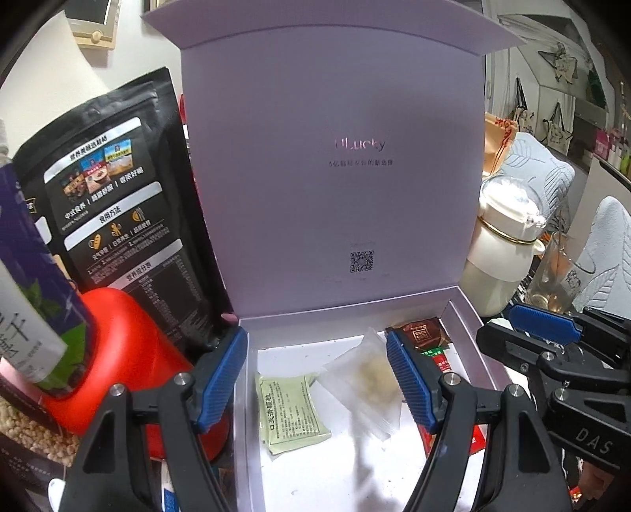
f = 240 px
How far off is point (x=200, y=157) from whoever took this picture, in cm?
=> Approximately 13 centimetres.
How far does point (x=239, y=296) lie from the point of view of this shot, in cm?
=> Approximately 19 centimetres.
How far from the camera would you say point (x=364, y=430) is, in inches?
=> Maybe 7 inches.
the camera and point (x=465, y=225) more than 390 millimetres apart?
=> No.
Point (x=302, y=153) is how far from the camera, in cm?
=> Around 14 centimetres.
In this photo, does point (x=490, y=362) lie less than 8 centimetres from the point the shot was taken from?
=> No.
